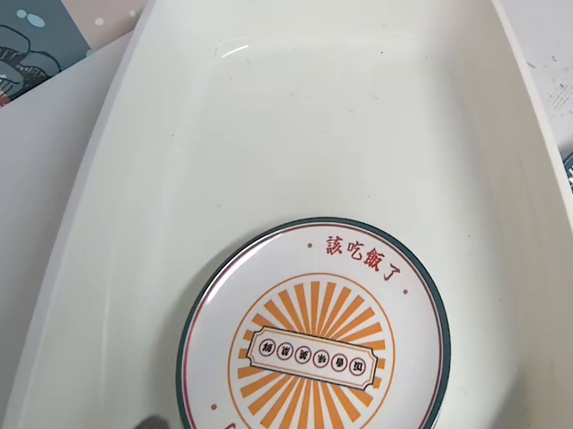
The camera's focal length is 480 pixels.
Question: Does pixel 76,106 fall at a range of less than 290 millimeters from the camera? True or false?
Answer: false

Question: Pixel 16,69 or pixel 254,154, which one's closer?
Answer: Pixel 254,154, I think.

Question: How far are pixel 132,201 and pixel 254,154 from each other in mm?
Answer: ~110 millimeters

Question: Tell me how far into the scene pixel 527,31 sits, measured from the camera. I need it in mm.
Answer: Around 507 millimeters.

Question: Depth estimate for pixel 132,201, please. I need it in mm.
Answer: I'd say 404 millimeters.

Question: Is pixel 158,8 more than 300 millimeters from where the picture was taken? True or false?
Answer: true

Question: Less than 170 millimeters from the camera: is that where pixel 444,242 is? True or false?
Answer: false

